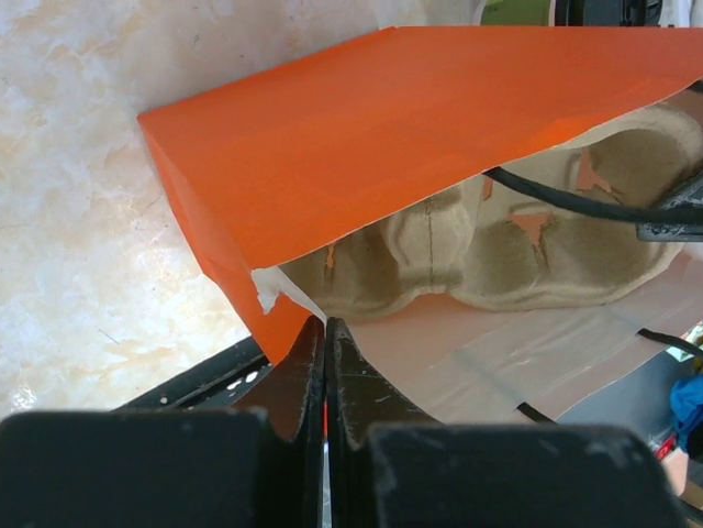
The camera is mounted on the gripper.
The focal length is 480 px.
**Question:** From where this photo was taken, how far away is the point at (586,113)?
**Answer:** 15.3cm.

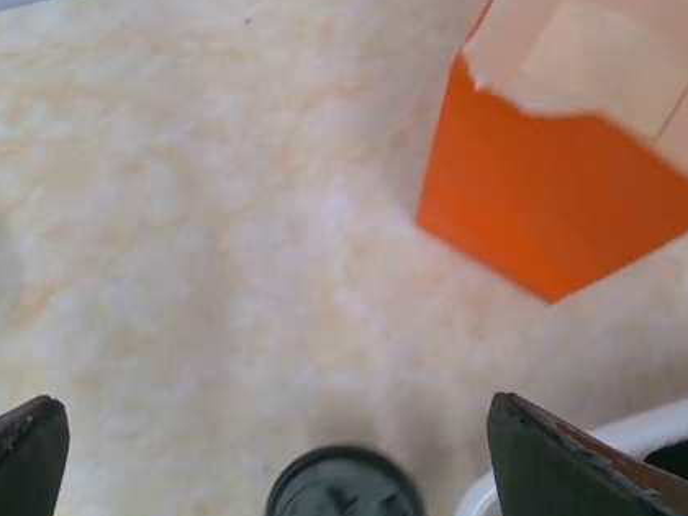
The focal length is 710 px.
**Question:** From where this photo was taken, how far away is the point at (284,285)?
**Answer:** 52.0cm.

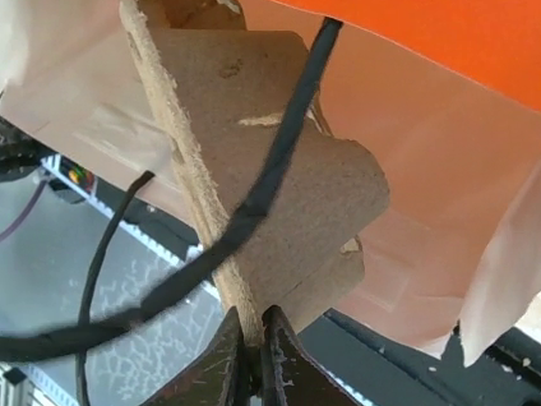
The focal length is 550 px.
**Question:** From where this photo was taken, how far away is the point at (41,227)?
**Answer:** 68.7cm.

